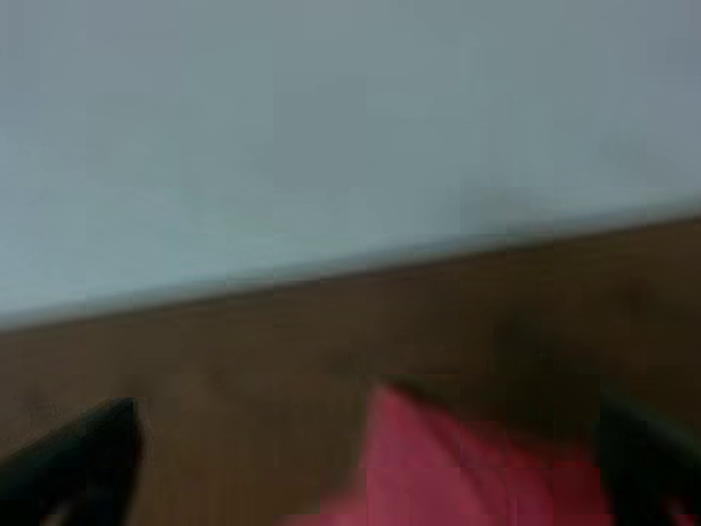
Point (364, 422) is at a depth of 33.4 cm.
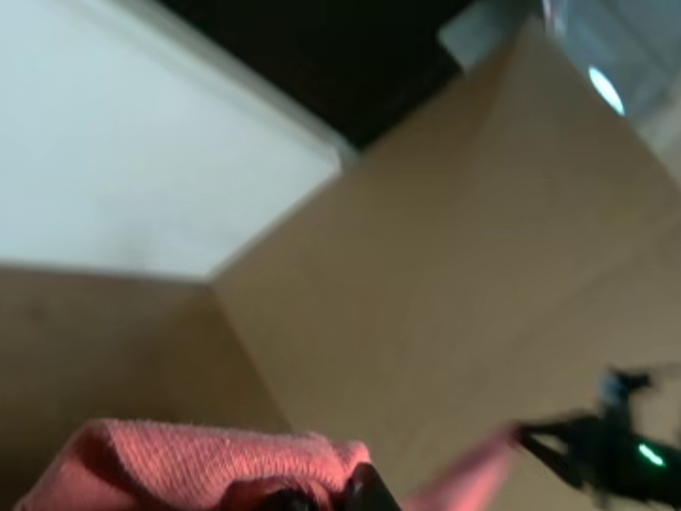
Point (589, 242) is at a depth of 95.1 cm.
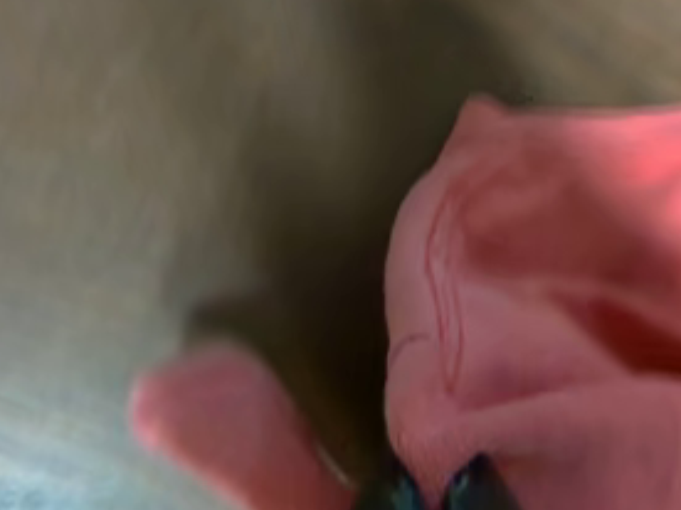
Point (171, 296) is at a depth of 25.4 cm.
